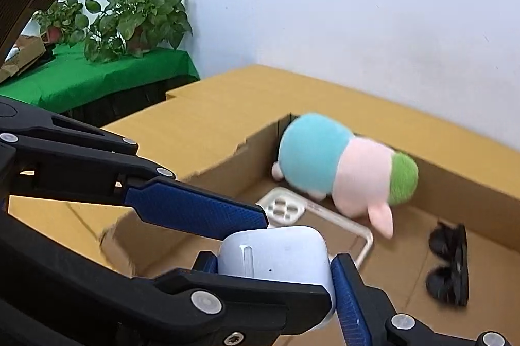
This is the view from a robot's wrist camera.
The overall length of the plush toy near x=321, y=159 works out to eighteen centimetres.
The scene depth at the green plant near x=143, y=15 is ninety-eight centimetres.
The green plant near x=143, y=15 and the cardboard box near x=515, y=252 are one hundred twenty-five centimetres apart.
The plush toy near x=321, y=159 is roughly eight centimetres across.
The distance from the camera to the plush toy near x=321, y=159 is thirty-eight centimetres.
